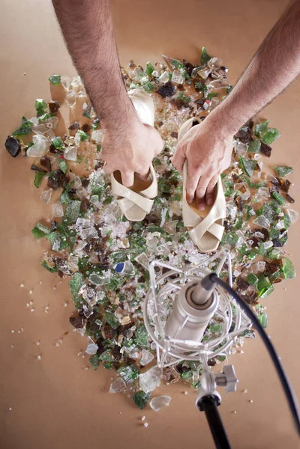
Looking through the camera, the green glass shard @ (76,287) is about 108.3 centimeters away.
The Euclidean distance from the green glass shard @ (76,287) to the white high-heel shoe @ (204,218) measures 26.7 centimeters.
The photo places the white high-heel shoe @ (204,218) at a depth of 104.1 centimeters.
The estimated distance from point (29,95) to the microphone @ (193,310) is 68.3 centimeters.
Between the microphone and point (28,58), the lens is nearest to the microphone.
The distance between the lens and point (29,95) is 120.2 centimeters.
